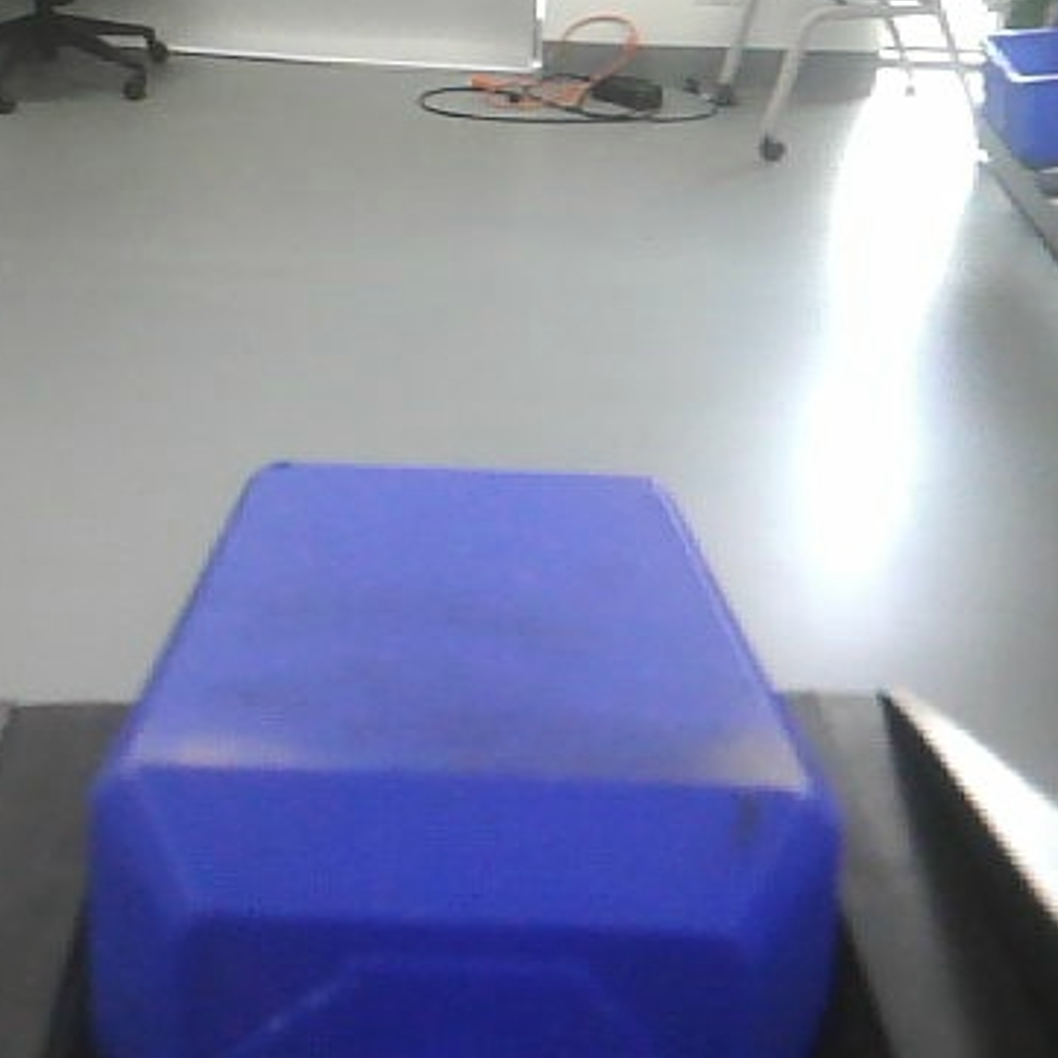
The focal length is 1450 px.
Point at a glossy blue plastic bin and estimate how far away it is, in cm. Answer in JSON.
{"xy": [464, 827], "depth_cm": 7.4}
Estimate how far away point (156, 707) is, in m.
0.083
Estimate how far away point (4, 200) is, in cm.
301.6
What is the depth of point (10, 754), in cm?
9.5
